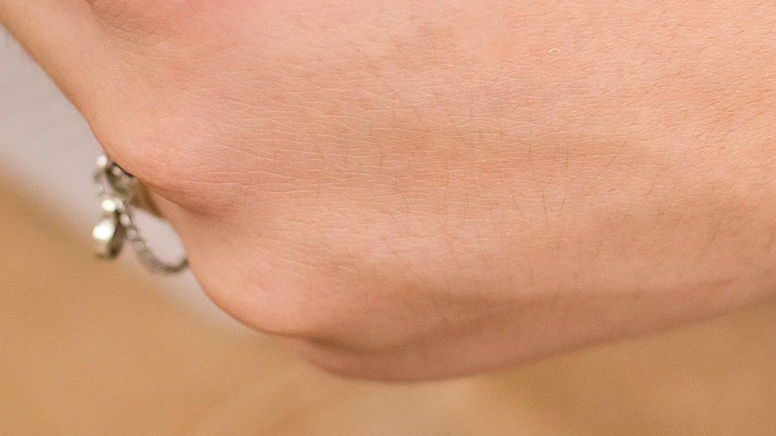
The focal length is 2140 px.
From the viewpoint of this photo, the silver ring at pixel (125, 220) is 222 millimetres away.
